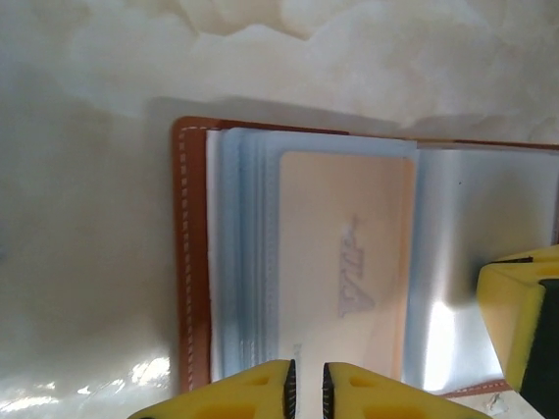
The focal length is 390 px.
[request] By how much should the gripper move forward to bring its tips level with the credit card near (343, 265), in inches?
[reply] 1.4 in
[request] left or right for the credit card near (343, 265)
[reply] Right
